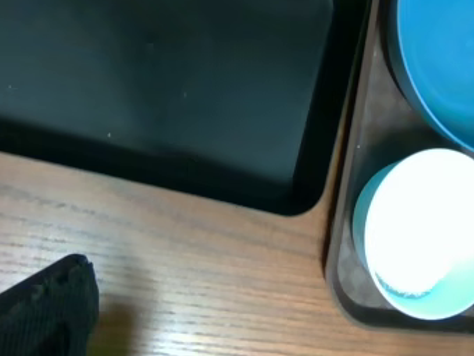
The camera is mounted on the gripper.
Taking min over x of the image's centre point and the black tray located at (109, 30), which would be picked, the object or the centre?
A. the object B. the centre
A

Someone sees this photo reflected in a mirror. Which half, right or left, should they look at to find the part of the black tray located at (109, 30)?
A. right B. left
A

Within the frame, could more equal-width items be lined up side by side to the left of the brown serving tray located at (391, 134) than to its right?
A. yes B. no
A

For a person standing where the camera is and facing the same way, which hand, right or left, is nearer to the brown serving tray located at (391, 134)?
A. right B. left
A

